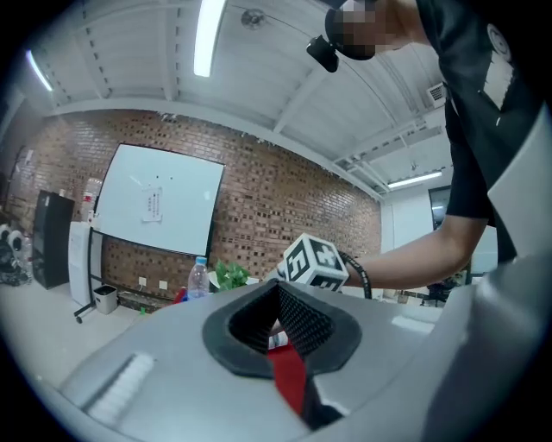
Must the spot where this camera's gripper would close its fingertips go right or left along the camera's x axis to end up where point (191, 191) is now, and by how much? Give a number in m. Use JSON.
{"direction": "left", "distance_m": 0.772}

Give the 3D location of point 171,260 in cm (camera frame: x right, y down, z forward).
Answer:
(-113.6, 44.2, 115.4)

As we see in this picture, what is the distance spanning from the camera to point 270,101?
1.518 m

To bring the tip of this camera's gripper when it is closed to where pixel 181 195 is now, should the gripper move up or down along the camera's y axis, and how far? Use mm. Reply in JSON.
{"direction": "up", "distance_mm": 268}

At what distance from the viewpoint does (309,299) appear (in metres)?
0.076

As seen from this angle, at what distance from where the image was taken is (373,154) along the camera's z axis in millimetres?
2004

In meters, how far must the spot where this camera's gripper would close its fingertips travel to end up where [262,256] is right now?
1.536

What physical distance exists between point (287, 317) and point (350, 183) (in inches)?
121.45

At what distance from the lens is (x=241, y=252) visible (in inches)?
58.29

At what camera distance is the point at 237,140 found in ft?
5.276

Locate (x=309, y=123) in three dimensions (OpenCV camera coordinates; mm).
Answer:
(536, -1564, 1790)

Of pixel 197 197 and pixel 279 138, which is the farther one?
pixel 279 138

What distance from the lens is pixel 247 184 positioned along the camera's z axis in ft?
5.263

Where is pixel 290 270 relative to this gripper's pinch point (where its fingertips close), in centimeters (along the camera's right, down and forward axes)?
(1.4, 2.7, 8.5)

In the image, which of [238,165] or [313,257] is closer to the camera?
[313,257]

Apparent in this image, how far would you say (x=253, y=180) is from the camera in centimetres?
164.0

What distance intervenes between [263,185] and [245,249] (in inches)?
34.05

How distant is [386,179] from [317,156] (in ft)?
7.066

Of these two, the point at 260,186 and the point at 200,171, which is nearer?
the point at 200,171

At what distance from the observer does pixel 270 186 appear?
5.693 ft

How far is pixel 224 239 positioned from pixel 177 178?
0.803 m

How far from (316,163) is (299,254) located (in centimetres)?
236.7

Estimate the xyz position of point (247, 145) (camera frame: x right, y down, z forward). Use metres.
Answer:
(-0.405, -1.040, 1.659)

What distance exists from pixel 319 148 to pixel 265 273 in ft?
7.901

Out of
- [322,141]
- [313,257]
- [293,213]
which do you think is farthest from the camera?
[322,141]

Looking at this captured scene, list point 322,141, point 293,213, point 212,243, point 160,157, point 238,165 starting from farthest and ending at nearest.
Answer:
1. point 322,141
2. point 293,213
3. point 238,165
4. point 212,243
5. point 160,157

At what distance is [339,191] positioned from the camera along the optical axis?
235.2cm
